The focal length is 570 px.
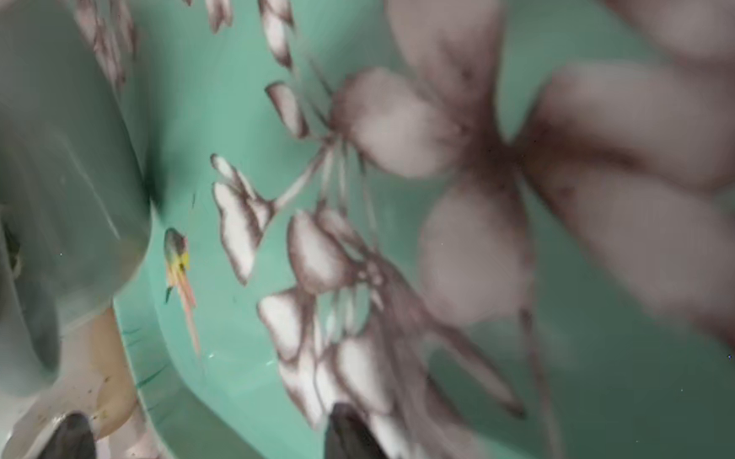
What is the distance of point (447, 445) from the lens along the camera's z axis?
10.0 cm

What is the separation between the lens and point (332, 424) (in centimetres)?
10.4

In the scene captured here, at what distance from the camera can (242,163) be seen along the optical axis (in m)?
0.137

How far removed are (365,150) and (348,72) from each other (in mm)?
12

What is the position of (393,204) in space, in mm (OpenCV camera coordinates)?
(3, -4, 93)

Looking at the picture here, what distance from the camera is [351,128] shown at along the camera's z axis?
0.097 m

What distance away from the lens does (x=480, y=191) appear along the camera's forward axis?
0.258 feet

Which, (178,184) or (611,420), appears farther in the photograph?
(178,184)

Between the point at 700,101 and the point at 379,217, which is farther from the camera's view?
the point at 379,217

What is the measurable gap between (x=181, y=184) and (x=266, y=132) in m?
0.072

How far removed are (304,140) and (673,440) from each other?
0.217ft

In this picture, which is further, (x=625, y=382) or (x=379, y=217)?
(x=379, y=217)

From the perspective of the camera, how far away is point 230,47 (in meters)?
0.126

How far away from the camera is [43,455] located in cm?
8.0

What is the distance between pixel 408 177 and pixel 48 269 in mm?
121

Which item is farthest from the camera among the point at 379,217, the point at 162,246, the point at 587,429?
the point at 162,246

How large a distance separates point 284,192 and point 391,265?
3.4 centimetres

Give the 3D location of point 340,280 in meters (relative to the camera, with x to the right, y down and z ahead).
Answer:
(-0.006, 0.008, 0.113)

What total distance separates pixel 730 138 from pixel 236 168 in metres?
0.105

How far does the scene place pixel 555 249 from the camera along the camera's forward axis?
0.073m

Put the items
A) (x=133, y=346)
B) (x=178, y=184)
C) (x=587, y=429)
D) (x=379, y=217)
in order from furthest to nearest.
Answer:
(x=133, y=346), (x=178, y=184), (x=379, y=217), (x=587, y=429)

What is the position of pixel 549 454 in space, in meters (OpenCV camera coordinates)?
(0.020, 0.024, 0.083)

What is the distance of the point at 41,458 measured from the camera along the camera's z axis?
80 millimetres
